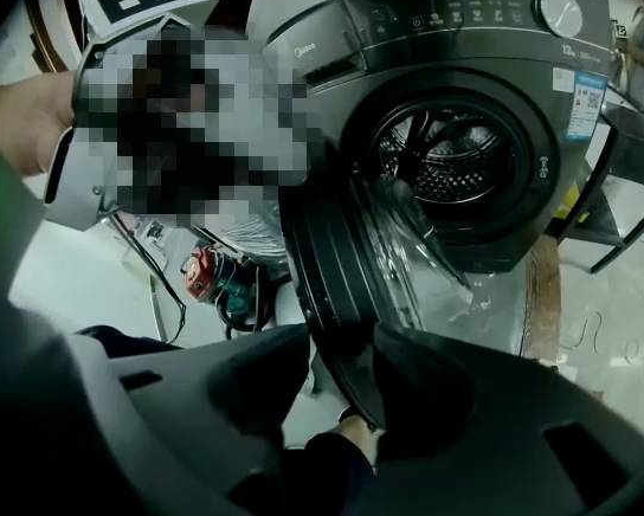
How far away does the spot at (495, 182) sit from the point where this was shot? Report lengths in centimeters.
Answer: 31.0 cm
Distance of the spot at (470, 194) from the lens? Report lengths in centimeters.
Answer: 39.0 cm
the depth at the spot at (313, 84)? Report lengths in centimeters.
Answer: 25.1 cm
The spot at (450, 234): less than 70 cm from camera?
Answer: yes
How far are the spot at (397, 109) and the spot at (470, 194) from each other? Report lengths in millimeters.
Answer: 348 mm
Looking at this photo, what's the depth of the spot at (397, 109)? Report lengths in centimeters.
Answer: 23.1 cm
